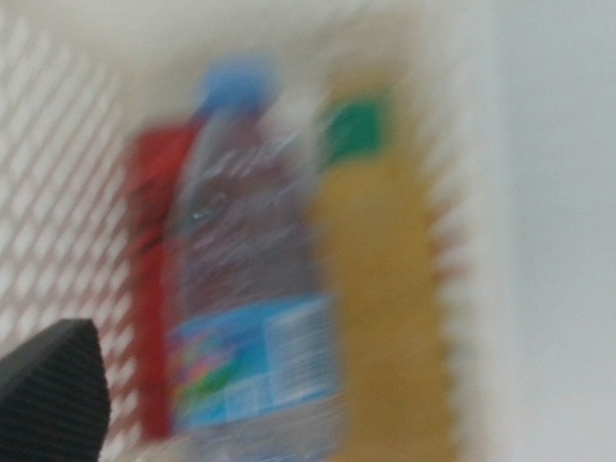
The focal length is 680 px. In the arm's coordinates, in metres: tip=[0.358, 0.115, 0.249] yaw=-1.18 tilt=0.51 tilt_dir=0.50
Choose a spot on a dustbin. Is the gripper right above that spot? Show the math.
Dustbin: at (24, 129)
Going straight down, the gripper lands at: (385, 309)
Error right in the image ≈ -0.136 m
Error up in the image ≈ 0.078 m
Image right, in the arm's axes = (cos(yaw), sin(yaw)) = (cos(-1.18), sin(-1.18)) = (0.381, -0.925)
Image up, in the arm's axes = (-sin(yaw), cos(yaw)) = (0.925, 0.381)
Move = error right × image right + error up × image up = -0.136 × (0.381, -0.925) + 0.078 × (0.925, 0.381) = (0.020, 0.156) m
Goal = tip + move = (0.358, 0.115) + (0.020, 0.156) = (0.378, 0.271) m
Length of the move = √(0.020² + 0.156²) = 0.157 m
Lined up (within 0.02 m)? 0.157 ≥ 0.02, so no
